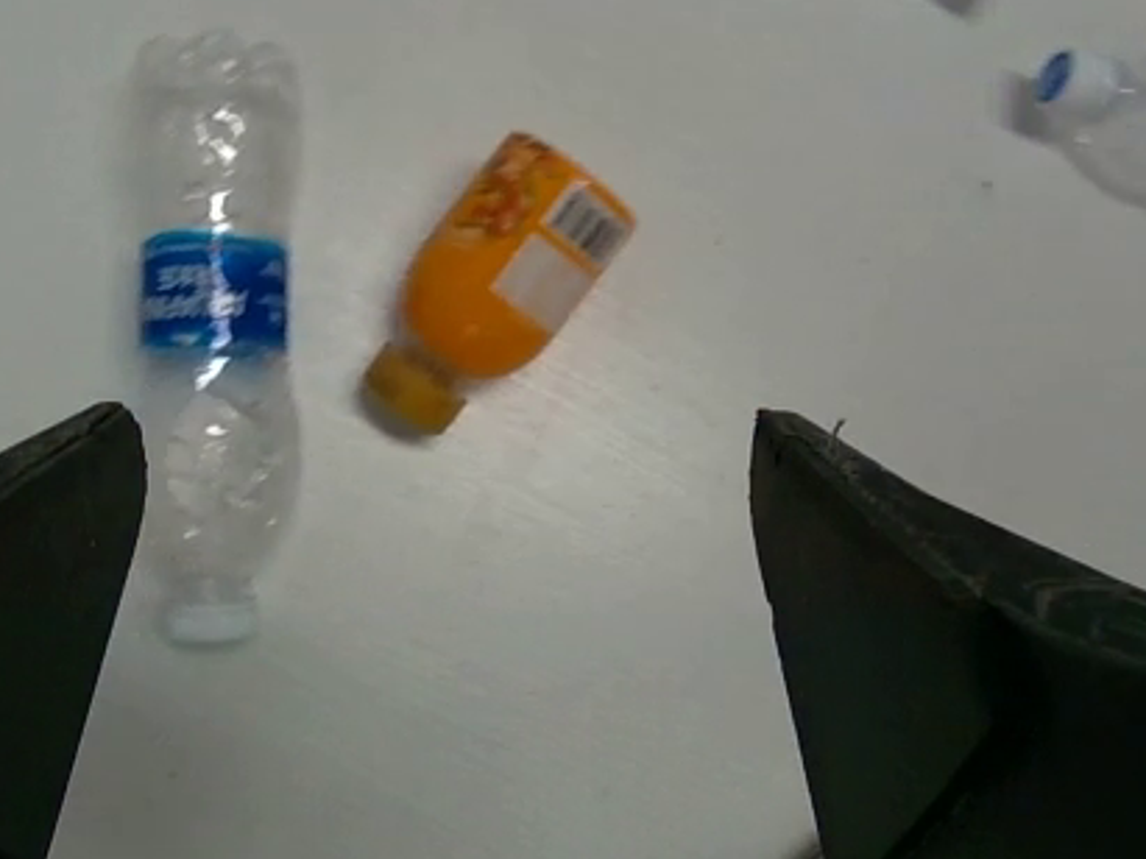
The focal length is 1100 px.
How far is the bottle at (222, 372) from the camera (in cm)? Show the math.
Real size: about 22.6 cm
Edge pixels: (215, 31), (228, 642)
Size in pixels = sqrt((228 - 215)^2 + (642 - 31)^2) = 611 px
Depth = focal length * real size / size in pixels = 1100 * 22.6 / 611 = 40.7 cm
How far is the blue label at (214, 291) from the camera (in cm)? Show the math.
Real size: about 5.1 cm
Edge pixels: (143, 291), (285, 291)
Size in pixels = 285 - 143 = 142 px
Depth = focal length * real size / size in pixels = 1100 * 5.1 / 142 = 39.5 cm
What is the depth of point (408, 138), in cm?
47.7
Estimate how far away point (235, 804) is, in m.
0.42
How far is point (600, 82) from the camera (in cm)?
49.7
